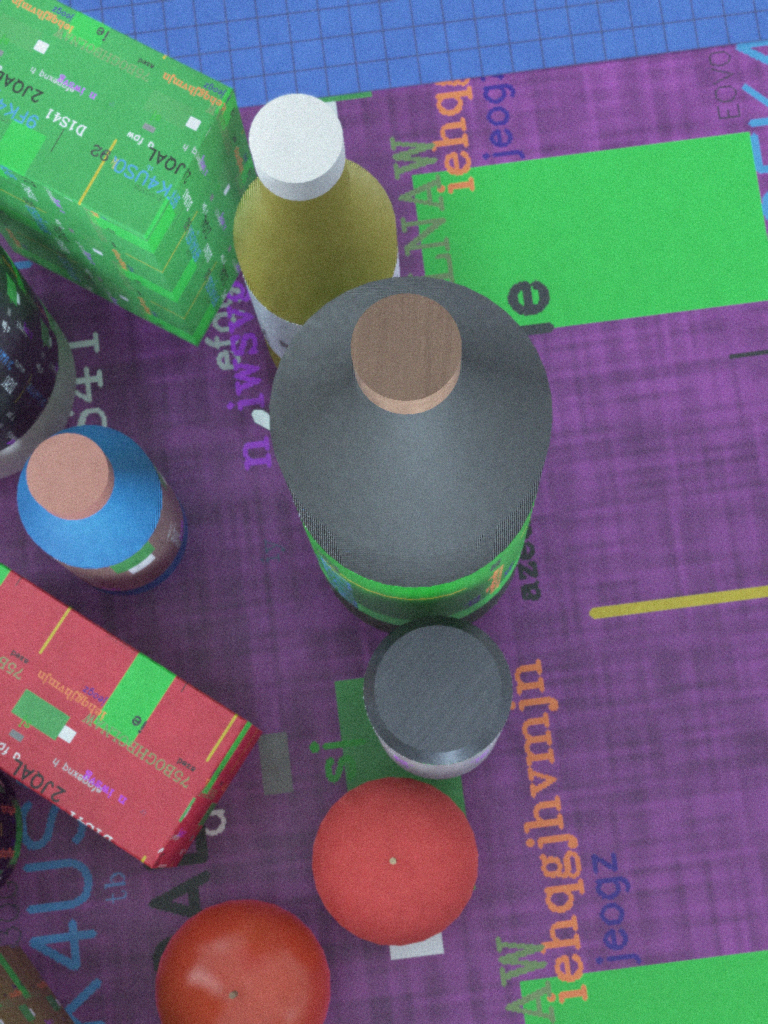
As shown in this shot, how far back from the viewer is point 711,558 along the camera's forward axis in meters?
0.824

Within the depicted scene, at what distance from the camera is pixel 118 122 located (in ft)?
2.316

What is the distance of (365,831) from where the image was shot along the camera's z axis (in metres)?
0.750

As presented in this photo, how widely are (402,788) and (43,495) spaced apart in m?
0.184

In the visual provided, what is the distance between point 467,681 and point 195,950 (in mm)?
161

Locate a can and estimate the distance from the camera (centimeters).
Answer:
(438, 695), 68.3 centimeters

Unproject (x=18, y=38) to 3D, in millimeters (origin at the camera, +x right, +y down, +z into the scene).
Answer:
(-134, -174, 713)

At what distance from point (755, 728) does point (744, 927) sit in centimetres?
8.2

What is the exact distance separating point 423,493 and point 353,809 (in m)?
0.226

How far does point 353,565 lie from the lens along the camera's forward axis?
0.652 meters

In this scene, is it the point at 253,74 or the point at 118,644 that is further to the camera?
the point at 253,74

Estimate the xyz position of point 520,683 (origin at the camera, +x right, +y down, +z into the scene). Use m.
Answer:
(0.058, 0.072, 0.817)

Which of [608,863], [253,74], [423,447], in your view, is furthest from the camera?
[253,74]

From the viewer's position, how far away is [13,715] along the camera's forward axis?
74.8cm

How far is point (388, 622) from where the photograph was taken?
2.564 feet

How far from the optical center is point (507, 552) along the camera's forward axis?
2.251 feet

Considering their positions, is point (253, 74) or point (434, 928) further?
point (253, 74)

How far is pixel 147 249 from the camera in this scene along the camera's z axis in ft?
2.342
